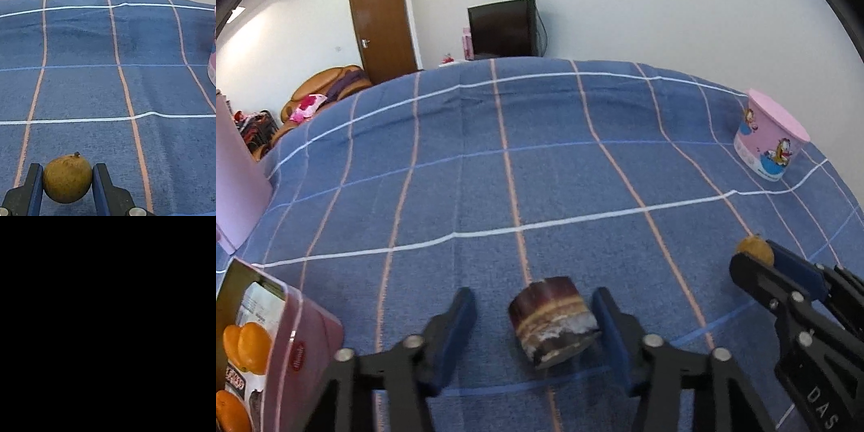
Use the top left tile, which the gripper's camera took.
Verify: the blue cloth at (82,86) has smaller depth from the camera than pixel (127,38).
Yes
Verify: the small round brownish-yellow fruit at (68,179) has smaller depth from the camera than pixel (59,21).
Yes
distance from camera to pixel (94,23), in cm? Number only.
27.4
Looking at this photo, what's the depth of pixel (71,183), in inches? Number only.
4.1
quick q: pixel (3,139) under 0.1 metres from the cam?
No
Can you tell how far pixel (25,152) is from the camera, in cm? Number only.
16.3
